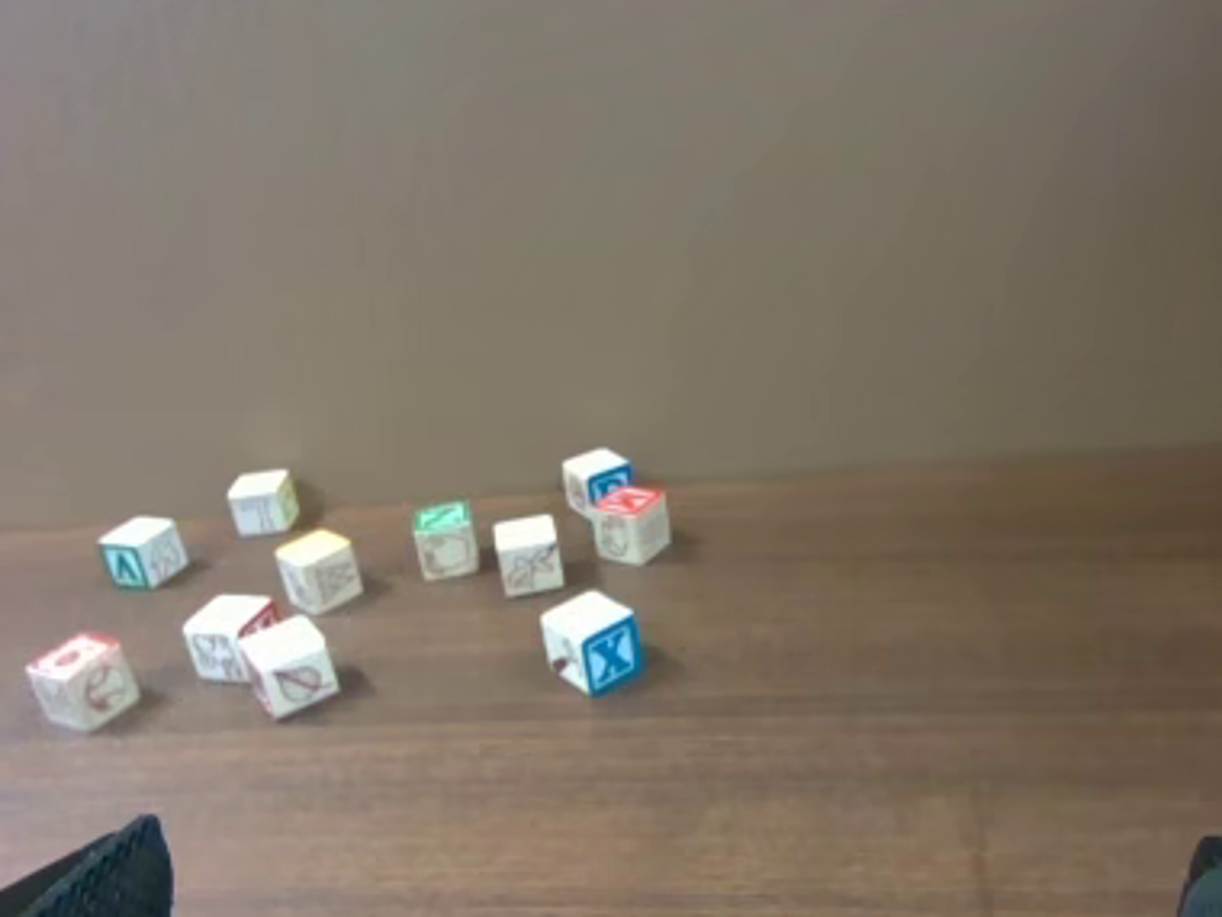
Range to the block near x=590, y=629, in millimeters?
445 mm

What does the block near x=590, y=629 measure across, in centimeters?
4.1 cm

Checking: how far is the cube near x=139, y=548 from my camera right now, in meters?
0.576 m

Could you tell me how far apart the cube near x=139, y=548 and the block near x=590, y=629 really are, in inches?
11.6 in

